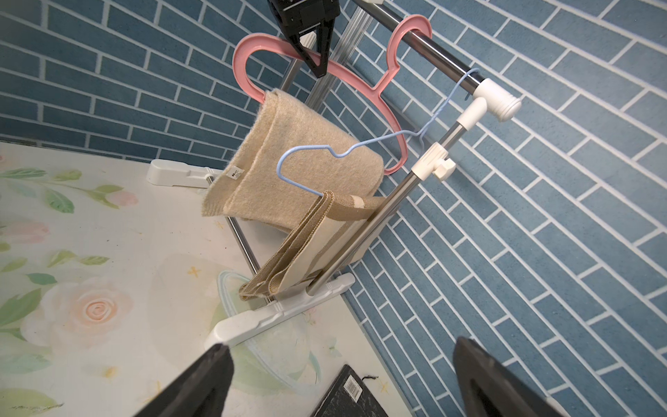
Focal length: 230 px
<question>Is the striped cloth at x=307, y=246 beyond where the jaws end up after a 10 centimetres advance along their pointing direction?</question>
<answer>yes</answer>
<question>Identify whether the striped cloth at x=307, y=246 is left or right of the gripper in the image.</question>
<answer>The answer is left.</answer>
